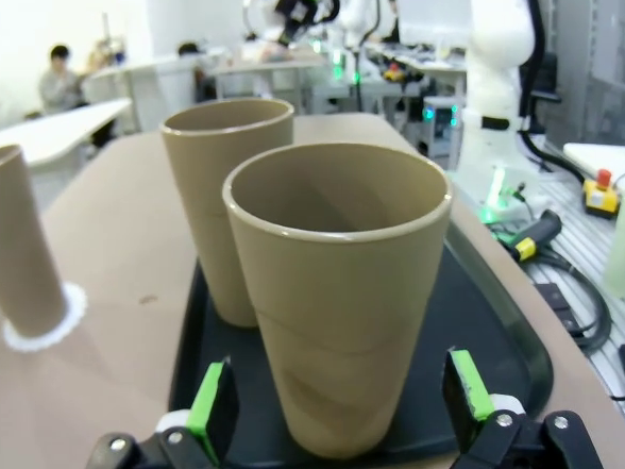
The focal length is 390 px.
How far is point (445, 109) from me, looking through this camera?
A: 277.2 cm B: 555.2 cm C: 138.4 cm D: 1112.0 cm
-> A: 277.2 cm
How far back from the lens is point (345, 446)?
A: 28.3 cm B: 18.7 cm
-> B: 18.7 cm
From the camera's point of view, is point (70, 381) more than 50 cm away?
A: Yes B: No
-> B: No
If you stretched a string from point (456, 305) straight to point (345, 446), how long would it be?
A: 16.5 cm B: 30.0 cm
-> A: 16.5 cm
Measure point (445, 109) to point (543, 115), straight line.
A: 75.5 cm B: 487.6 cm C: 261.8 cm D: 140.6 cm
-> D: 140.6 cm
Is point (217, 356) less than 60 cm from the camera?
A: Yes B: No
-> A: Yes
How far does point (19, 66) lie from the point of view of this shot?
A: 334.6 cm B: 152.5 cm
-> A: 334.6 cm
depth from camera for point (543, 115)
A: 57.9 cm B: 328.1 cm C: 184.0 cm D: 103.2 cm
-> B: 328.1 cm
